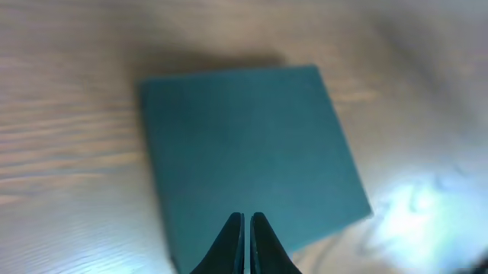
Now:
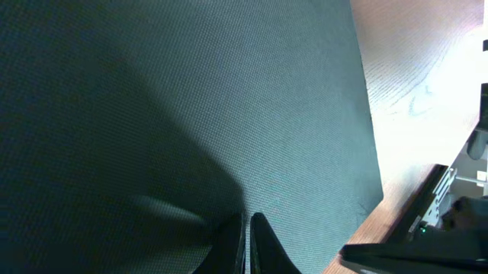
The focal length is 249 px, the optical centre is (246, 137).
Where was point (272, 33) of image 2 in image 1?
[285, 116]
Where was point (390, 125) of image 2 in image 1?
[413, 194]
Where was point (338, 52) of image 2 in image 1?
[320, 125]
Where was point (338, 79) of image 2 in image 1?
[320, 137]
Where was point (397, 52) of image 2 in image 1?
[411, 135]
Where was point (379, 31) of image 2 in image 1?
[389, 120]
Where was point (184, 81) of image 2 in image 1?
[251, 129]
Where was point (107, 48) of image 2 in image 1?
[232, 117]
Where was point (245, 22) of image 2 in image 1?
[274, 112]
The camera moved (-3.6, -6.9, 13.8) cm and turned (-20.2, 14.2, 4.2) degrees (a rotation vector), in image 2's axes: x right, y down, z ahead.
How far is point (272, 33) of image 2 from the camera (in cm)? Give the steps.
In image 1: (285, 116)
Lens distortion: small
Without the rotation = (285, 116) rotated by (20.2, -14.2, -4.2) degrees = (218, 20)
Parallax in x = 218 - 272 = -54 px
Pixels from centre = 218 - 246 = -28 px
Depth = (focal length · move right - pixels from centre · move ahead) / parallax = (249 · (-3.6) - (-28) · 13.8) / (-54) = (-896.4 - (-386.4)) / (-54) = -510 / (-54) = 9.4 cm
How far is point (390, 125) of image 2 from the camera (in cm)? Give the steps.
In image 1: (413, 194)
Lens distortion: small
Without the rotation = (413, 194) rotated by (20.2, -14.2, -4.2) degrees = (334, 95)
Parallax in x = 334 - 390 = -56 px
Pixels from centre = 334 - 246 = 88 px
Depth = (focal length · move right - pixels from centre · move ahead) / parallax = (249 · (-3.6) - 88 · 13.8) / (-56) = (-896.4 - 1214.4) / (-56) = -2110.8 / (-56) = 37.7 cm
